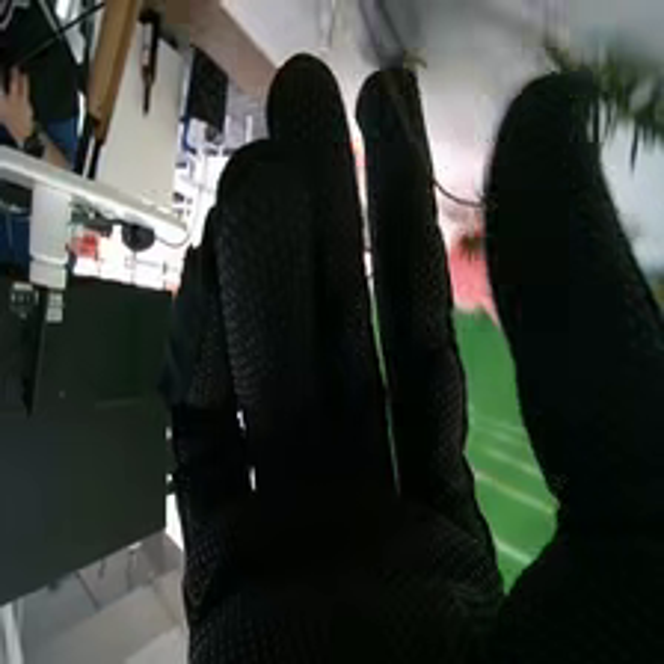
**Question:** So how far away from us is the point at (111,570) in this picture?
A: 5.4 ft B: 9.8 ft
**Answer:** B

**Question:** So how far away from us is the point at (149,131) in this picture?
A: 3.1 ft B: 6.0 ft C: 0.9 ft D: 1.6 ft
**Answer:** B

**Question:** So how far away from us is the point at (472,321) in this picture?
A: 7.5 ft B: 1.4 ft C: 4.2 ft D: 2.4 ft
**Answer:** C

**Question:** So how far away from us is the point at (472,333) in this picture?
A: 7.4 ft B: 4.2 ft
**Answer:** B

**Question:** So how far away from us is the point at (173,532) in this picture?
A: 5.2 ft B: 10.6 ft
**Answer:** B

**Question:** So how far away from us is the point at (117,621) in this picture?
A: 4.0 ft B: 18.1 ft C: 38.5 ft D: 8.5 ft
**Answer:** D

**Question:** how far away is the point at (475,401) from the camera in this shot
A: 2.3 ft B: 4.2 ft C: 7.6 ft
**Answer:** B

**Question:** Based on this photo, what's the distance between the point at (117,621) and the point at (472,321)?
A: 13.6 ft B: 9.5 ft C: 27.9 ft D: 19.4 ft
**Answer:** B

